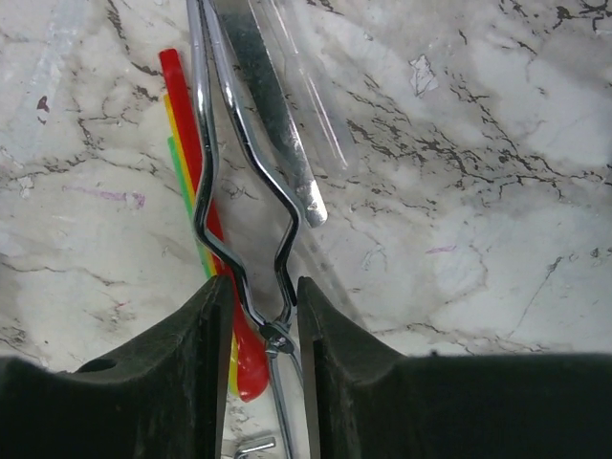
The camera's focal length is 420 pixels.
**Question:** How far would I have to move to get from point 388,57 to point 397,126 in a straight line, in cm? Tell me briefly.
**Answer:** From point 388,57 to point 397,126 it is 2.1cm.

**Question:** distance from camera to point 367,120, in cm? Tell me briefly.
**Answer:** Relative to the camera, point 367,120 sits at a depth of 13.4cm.

**Question:** Measure point 367,120 to point 111,321, straight line. Use cm. Tell me briefly.
**Answer:** Going straight from point 367,120 to point 111,321 covers 12.3cm.

**Question:** Straight-line distance, point 392,250 to point 435,40, in cm? Tell me briefly.
**Answer:** The segment joining point 392,250 and point 435,40 has a length of 7.3cm.

**Question:** Estimate how far from the lens point 111,321 is. Use cm. Tell me briefly.
**Answer:** The range from the camera to point 111,321 is 16.0cm.

**Question:** Compare the depth of point 388,57 and point 599,284; which is closer to the camera? Tell me briefly.
**Answer:** Comparing how far point 388,57 and point 599,284 are from the camera, the nearer is point 388,57.

**Question:** What depth would a depth sensor at the camera report for point 392,250, in cm? Tell me briefly.
**Answer:** In camera coordinates, point 392,250 has a depth of 15.9cm.

